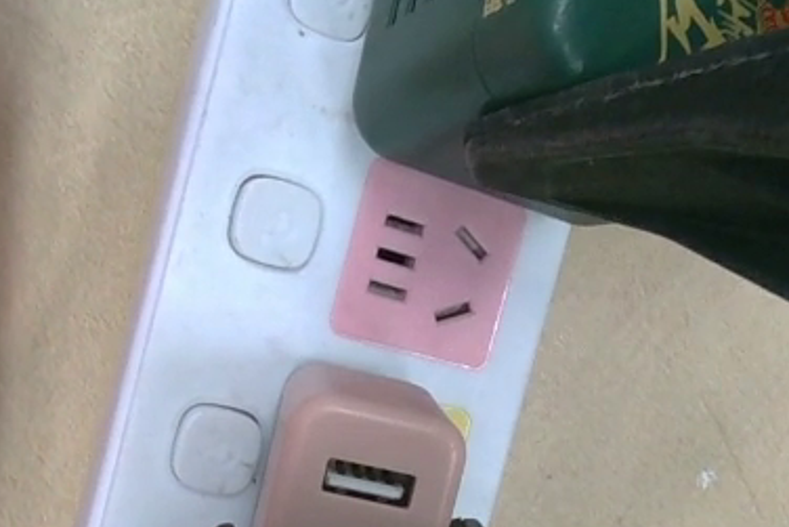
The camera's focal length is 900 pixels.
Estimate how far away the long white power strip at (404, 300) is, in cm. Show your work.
Real span ~ 7.2 cm
Endpoints: (161, 239), (538, 334)
Span in the image = sqrt((538 - 161)**2 + (334 - 239)**2) = 389 px
Depth = focal length * real span / span in the image = 900 * 7.2 / 389 = 16.7 cm
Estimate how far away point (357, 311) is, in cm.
16.2
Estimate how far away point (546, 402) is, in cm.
22.0
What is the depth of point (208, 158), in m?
0.15
